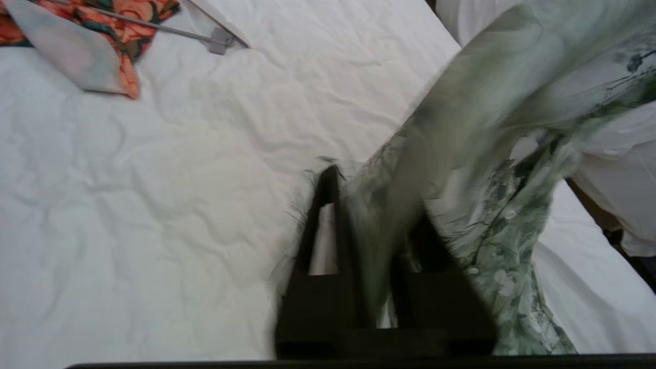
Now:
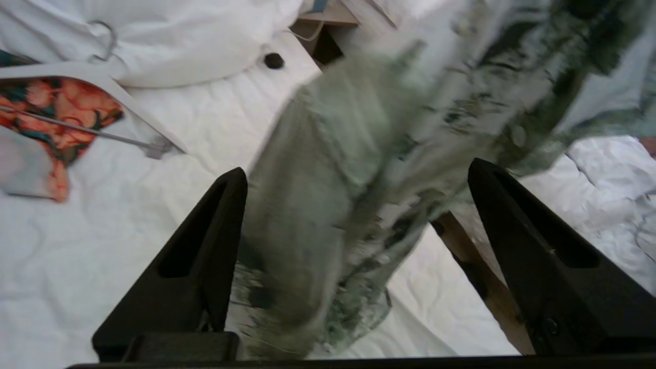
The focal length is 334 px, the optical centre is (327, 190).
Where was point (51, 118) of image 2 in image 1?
[109, 11]
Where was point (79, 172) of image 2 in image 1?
[146, 68]
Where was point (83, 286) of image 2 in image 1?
[170, 180]
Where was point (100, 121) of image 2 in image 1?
[157, 14]
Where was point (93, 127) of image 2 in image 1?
[152, 20]
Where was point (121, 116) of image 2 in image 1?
[177, 8]
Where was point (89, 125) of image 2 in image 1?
[148, 19]
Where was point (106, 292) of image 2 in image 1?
[192, 187]
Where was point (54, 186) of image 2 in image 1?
[125, 82]
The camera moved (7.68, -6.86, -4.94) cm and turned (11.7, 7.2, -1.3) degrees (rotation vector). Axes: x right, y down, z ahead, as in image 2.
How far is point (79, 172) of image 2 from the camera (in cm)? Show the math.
In image 1: (146, 68)
Lens distortion: small
With the camera's turn undone = (146, 68) rotated by (-11.7, -7.2, 1.3) degrees = (102, 130)
Parallax in y = 130 - 172 = -42 px
Pixels from centre = 130 - 190 = -60 px
Depth = (focal length * move down - pixels from centre * move ahead) / parallax = (334 * (-6.86) - (-60) * (-4.94)) / (-42) = (-2291.24 - 296.4) / (-42) = -2587.64 / (-42) = 61.6 cm
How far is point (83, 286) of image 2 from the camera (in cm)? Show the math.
In image 1: (170, 180)
Lens distortion: small
With the camera's turn undone = (170, 180) rotated by (-11.7, -7.2, 1.3) degrees = (112, 246)
Parallax in y = 246 - 286 = -40 px
Pixels from centre = 246 - 190 = 56 px
Depth = (focal length * move down - pixels from centre * move ahead) / parallax = (334 * (-6.86) - 56 * (-4.94)) / (-40) = (-2291.24 - (-276.64)) / (-40) = -2014.6 / (-40) = 50.4 cm
